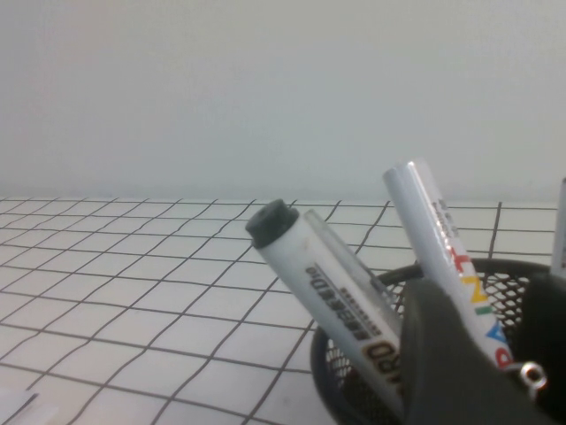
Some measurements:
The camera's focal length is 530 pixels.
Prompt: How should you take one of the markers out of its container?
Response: Grip its barrel and lift along its tilt

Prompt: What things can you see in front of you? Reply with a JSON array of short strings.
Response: ["whiteboard markers", "black mesh holder", "white surface with a grid of dark lines", "pale wall", "dark gripper fingers"]

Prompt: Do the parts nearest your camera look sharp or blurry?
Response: Blurry

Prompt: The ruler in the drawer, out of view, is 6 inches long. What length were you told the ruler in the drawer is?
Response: The ruler in the drawer is 6 inches long.

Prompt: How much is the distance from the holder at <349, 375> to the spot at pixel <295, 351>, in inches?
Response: 6.7

